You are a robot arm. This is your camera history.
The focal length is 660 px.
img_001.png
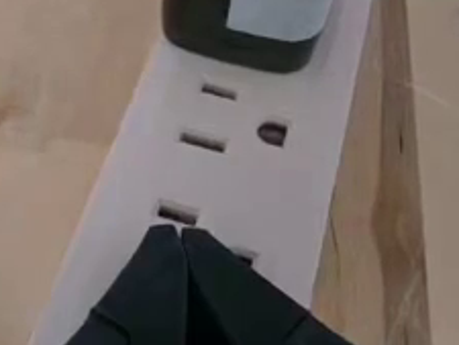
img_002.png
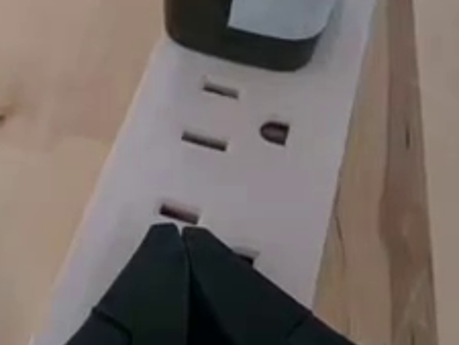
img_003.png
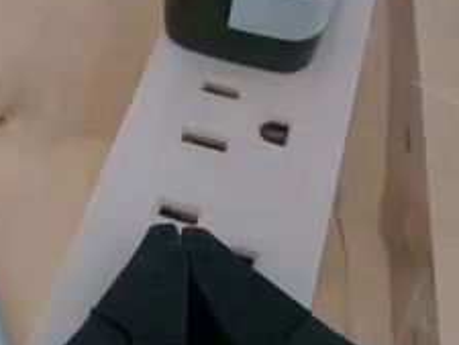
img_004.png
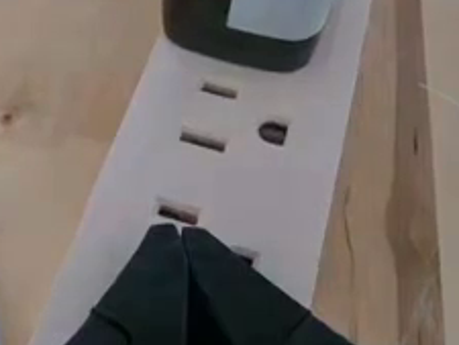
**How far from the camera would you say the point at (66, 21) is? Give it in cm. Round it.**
17

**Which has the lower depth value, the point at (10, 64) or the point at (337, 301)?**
point at (337, 301)

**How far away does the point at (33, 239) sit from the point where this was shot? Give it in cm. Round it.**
12

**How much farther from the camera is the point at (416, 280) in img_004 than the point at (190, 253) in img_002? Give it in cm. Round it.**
3

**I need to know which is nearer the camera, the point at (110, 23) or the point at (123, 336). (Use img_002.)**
point at (123, 336)

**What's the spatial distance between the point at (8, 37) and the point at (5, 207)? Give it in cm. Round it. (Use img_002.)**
5

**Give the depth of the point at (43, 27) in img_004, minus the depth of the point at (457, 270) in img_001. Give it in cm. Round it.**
4

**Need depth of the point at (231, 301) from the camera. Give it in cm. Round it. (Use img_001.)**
8

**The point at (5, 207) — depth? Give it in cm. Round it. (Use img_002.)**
13

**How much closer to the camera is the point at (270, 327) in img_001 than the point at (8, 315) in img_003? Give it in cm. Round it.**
5

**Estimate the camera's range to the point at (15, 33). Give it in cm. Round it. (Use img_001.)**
16

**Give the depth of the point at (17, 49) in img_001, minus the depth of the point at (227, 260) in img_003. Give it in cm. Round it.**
7

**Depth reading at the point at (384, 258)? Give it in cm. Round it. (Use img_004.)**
12

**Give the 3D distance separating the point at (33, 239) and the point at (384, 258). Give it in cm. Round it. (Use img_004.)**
6

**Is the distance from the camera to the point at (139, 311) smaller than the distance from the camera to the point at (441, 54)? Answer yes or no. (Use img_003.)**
Yes

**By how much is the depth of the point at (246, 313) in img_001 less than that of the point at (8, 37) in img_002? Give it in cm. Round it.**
8

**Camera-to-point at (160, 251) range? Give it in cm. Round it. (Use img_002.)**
10

